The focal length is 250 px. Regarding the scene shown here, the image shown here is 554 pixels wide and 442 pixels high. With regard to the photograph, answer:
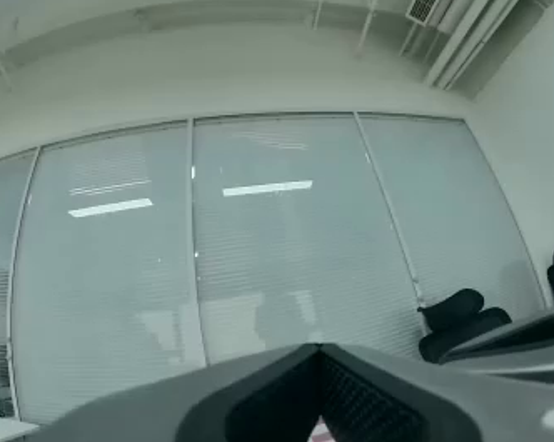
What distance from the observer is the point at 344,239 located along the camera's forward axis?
121.4 centimetres

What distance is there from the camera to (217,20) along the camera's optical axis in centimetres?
178.1

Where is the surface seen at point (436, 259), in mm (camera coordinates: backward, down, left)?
(-1201, 217, -865)

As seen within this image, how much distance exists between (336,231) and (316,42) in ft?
5.442

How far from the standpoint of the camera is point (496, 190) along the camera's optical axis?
4.691 feet

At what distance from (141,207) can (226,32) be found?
1.597m

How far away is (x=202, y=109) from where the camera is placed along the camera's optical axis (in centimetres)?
145.3

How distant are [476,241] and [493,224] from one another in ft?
0.809

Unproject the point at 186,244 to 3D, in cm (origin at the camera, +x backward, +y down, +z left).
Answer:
(-115.2, 10.8, 42.2)

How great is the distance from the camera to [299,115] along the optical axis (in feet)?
4.923

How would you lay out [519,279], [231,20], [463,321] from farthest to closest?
[231,20]
[519,279]
[463,321]

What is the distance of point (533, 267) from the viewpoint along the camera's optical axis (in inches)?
48.30

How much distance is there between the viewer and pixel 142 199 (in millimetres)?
1218

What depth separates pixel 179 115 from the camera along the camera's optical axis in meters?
1.402

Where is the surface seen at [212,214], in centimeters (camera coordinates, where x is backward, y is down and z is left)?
(-121.9, -3.2, 31.2)

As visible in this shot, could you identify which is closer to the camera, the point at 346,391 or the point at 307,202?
the point at 346,391

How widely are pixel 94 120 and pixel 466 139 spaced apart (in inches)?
104.07

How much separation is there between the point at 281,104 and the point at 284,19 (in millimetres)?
1049

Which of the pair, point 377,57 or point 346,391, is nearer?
point 346,391

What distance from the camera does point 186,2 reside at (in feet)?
5.178

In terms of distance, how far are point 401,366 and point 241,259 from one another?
3.594 feet

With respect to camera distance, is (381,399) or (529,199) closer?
(381,399)

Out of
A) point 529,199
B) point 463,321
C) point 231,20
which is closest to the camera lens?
point 463,321
